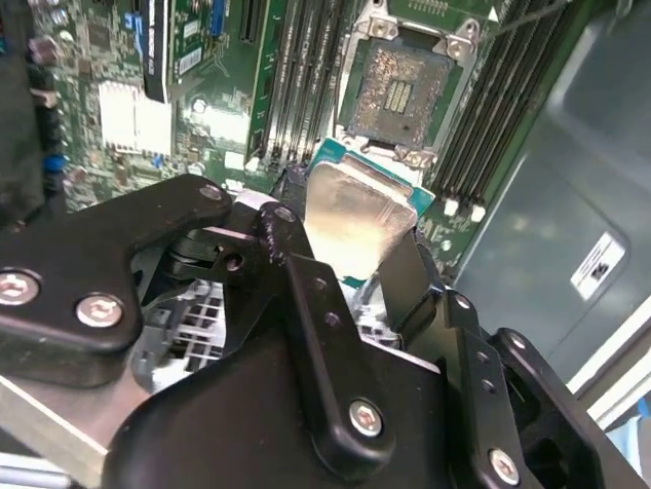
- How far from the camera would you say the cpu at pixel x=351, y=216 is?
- approximately 145 mm
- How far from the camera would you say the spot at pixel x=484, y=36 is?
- approximately 234 mm
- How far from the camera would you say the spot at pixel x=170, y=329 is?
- approximately 273 mm
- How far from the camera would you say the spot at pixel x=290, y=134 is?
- approximately 267 mm
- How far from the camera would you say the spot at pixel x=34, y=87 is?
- approximately 248 mm
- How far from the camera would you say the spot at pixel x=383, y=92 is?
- approximately 250 mm
